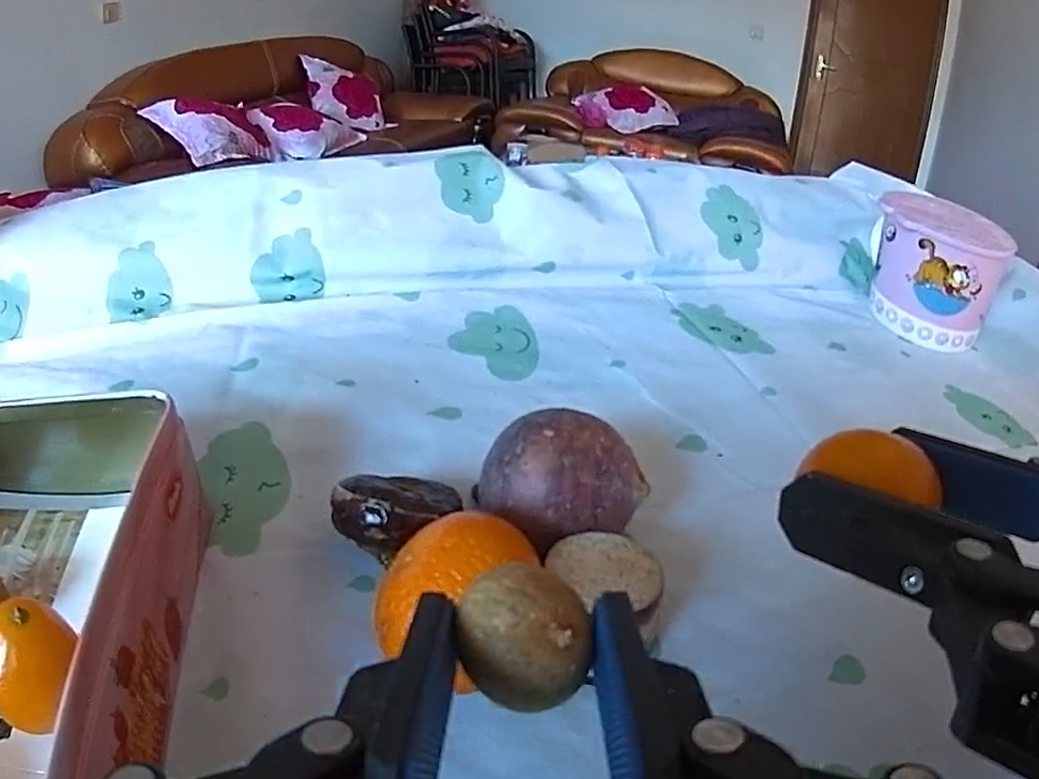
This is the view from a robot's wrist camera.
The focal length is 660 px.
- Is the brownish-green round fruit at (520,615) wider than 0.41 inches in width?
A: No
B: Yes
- B
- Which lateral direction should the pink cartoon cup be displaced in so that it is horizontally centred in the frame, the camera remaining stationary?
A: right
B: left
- B
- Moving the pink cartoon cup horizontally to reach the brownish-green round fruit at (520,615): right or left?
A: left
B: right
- A
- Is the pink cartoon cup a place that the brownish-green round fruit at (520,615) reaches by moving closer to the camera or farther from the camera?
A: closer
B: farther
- B
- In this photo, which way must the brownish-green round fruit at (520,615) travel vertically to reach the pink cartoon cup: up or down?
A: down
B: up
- B
